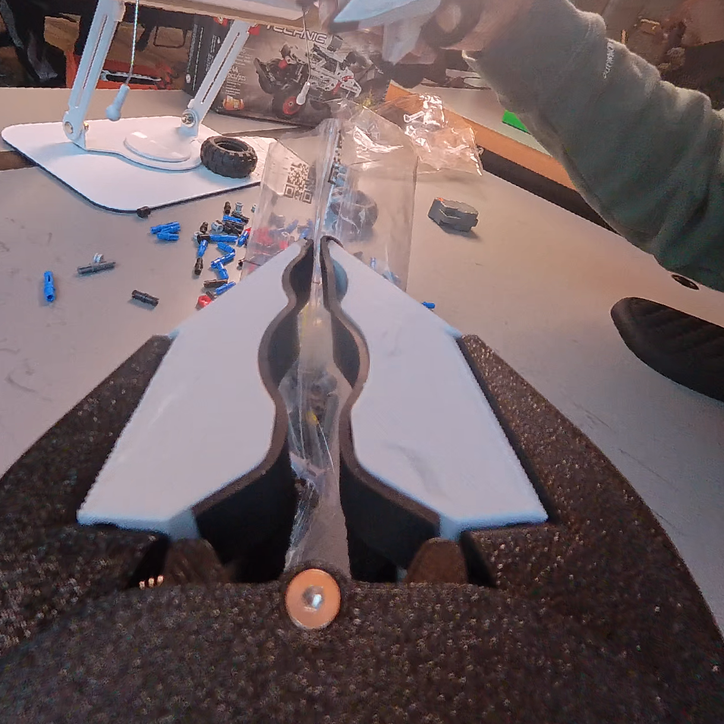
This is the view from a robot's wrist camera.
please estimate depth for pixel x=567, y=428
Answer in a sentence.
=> The camera is 8.3 centimetres from pixel x=567, y=428.
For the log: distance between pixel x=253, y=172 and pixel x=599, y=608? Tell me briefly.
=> ~49.7 centimetres
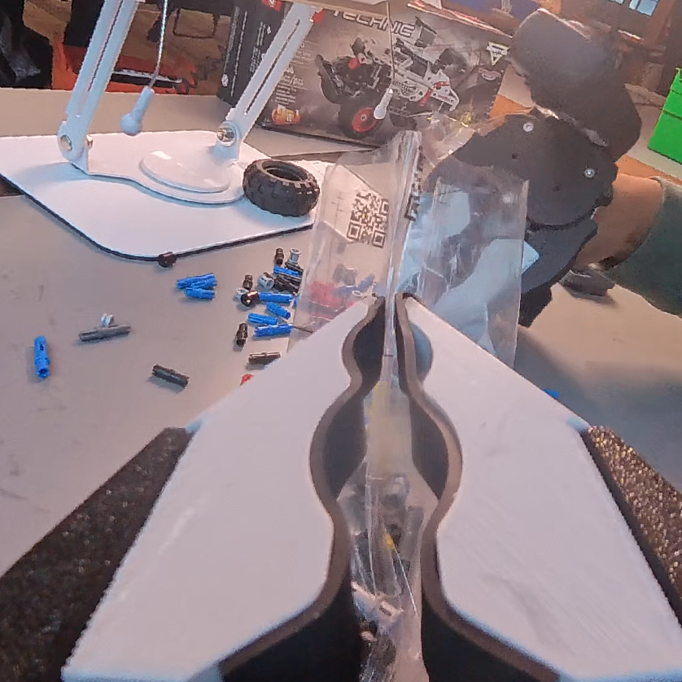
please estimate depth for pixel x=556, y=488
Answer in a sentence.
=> The camera is 8.3 centimetres from pixel x=556, y=488.
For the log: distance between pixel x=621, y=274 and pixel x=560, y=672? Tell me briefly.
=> ~39.8 centimetres
